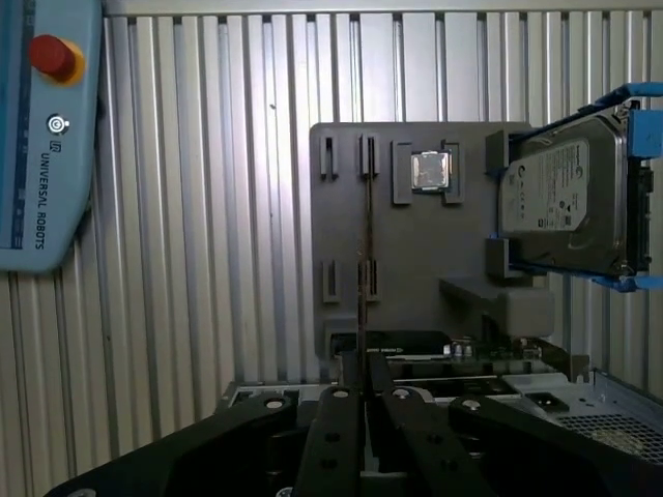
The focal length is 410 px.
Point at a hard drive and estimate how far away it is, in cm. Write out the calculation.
Position in the image: (574, 194)
Endpoints: (572, 271), (577, 119)
Span in the image = √((577 − 572)² + (271 − 119)²) = 152 px
Actual span ≈ 10.1 cm
Depth = focal length × actual span ÷ span in the image = 410 × 10.1 ÷ 152 = 27.2 cm
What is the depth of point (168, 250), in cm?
37.3
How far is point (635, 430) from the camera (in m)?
0.306
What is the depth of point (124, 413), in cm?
37.9
